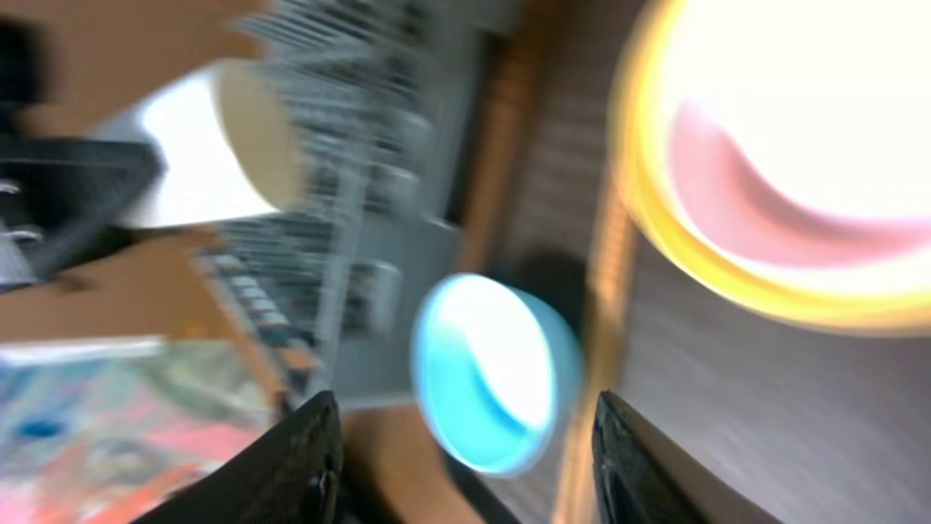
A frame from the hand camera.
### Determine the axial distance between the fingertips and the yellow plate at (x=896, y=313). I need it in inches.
2.9in

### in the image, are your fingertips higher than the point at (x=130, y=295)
No

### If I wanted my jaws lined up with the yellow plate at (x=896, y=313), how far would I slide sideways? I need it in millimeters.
Right 155mm

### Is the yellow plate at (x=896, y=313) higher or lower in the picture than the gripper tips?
Higher

